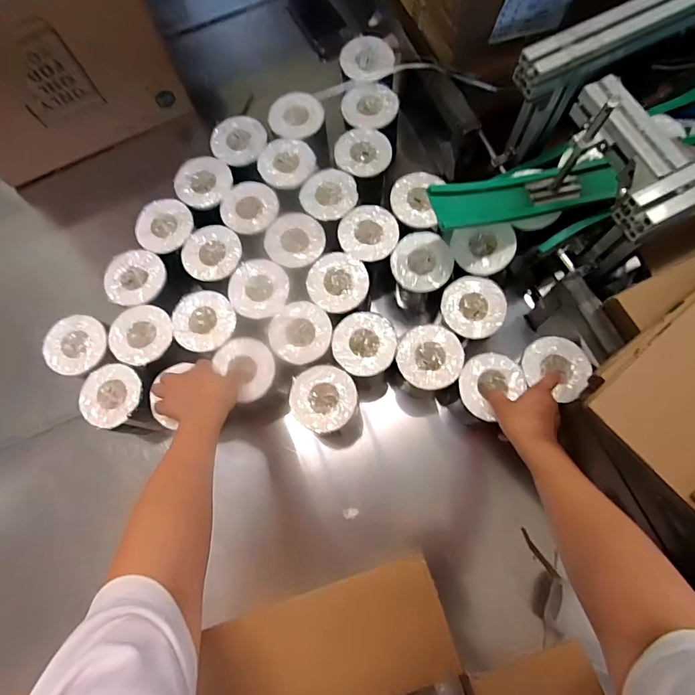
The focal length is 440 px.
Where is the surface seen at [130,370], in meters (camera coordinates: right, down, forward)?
(-0.317, 0.034, 0.640)

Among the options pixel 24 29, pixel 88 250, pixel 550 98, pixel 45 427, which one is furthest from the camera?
pixel 45 427

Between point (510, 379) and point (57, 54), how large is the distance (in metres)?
0.848

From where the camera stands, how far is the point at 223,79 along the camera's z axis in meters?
1.016

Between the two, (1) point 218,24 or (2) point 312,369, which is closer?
(2) point 312,369

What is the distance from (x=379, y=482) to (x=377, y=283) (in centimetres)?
43.3

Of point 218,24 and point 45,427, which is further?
point 45,427

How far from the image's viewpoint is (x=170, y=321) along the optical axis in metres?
0.653

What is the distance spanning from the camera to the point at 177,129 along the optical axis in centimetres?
88.1

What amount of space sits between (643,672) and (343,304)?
1.631 feet

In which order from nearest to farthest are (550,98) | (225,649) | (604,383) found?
(225,649), (604,383), (550,98)

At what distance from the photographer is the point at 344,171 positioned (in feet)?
2.311

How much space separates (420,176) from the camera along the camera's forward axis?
0.687m

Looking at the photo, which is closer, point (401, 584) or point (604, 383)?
point (401, 584)

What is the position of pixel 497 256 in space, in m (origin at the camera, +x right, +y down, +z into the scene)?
(0.219, -0.133, 0.638)

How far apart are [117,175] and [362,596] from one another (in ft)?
3.005

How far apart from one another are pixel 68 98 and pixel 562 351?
901 millimetres

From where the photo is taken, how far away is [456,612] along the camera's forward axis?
0.889 metres

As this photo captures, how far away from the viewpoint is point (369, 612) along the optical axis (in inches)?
14.18

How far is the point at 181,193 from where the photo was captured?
0.704m

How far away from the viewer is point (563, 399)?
1.951ft

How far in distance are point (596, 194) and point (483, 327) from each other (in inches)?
9.07

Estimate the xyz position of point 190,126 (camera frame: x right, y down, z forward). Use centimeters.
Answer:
(-31.7, -44.6, 88.6)
